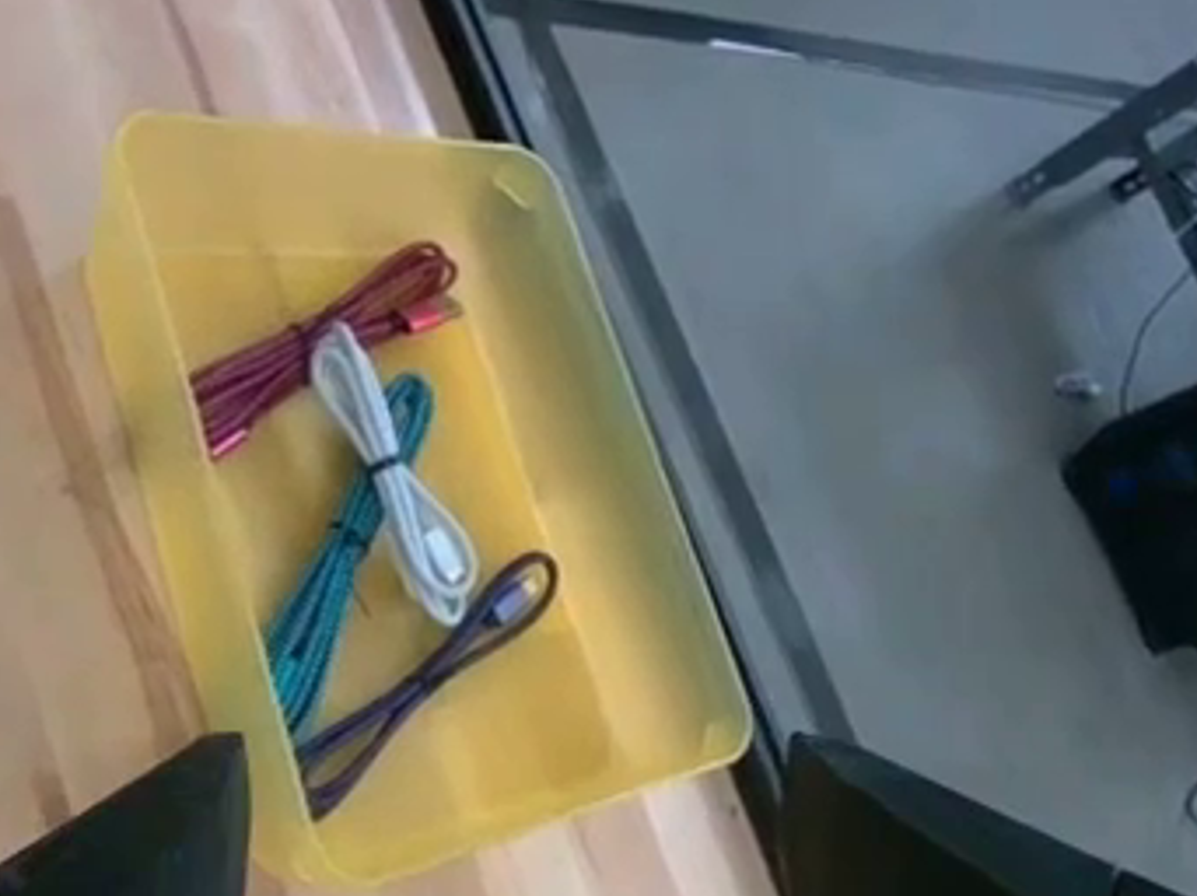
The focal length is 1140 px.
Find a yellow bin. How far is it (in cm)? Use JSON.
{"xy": [631, 642], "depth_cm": 46.6}
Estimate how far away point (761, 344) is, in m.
2.07
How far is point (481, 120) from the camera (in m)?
0.54
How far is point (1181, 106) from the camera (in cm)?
253.6
